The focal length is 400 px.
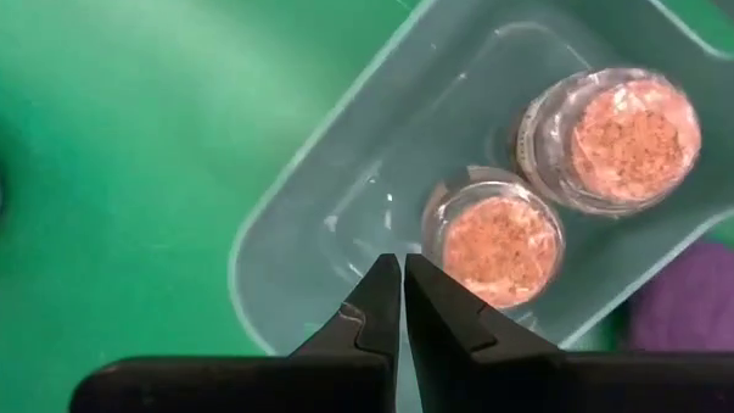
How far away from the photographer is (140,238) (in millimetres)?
200

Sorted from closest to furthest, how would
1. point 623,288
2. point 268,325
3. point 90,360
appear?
point 623,288 → point 268,325 → point 90,360

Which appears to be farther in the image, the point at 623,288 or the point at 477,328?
the point at 623,288

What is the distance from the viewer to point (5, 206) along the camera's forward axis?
21.2 cm

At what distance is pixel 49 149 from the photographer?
202mm

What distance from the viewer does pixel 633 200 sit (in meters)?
0.10

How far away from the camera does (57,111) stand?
0.646ft

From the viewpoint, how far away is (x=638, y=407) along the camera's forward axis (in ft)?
0.12

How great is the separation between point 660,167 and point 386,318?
8.1 centimetres

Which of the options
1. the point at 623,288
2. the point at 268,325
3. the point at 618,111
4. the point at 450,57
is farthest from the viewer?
the point at 268,325

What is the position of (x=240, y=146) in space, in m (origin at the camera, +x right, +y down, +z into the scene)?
(-0.058, -0.027, 0.182)

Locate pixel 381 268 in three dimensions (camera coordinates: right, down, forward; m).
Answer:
(0.003, 0.015, 0.094)

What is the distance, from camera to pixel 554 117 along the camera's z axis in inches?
4.16

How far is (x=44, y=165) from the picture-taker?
20.4 centimetres

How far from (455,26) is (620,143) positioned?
86 millimetres

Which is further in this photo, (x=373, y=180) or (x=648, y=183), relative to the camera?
(x=373, y=180)

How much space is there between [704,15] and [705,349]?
11.8 centimetres

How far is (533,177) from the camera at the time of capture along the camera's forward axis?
0.12 meters

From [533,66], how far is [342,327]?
134mm

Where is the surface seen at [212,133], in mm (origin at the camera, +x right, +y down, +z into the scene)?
(-72, -34, 184)

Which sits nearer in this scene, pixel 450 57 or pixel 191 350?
pixel 450 57

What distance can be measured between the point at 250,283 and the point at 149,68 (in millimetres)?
110

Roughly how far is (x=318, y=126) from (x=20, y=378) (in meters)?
0.23
